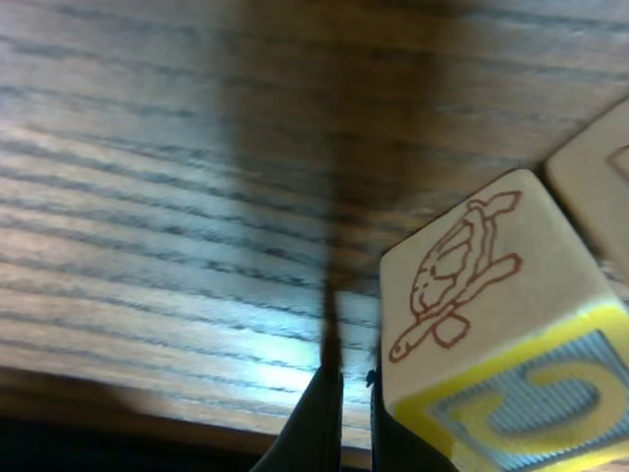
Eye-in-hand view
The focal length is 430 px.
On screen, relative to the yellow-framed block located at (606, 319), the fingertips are lower.
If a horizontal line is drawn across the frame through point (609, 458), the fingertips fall above it.
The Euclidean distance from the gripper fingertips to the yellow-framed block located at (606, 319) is 6.0 centimeters.
